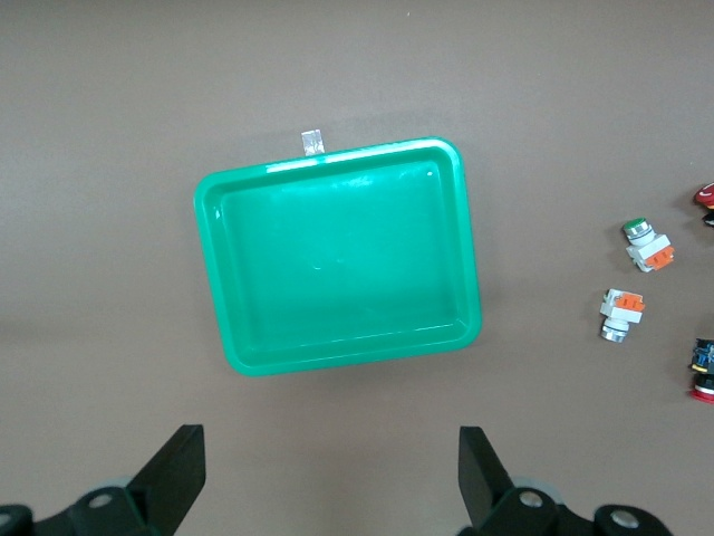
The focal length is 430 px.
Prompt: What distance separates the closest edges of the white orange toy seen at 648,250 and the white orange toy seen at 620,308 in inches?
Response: 1.2

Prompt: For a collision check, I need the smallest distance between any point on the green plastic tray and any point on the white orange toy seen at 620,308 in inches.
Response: 6.4

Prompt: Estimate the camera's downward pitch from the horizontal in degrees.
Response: 80

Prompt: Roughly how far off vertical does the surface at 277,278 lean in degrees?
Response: 89

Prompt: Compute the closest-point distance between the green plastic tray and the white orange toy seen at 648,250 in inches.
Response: 7.6

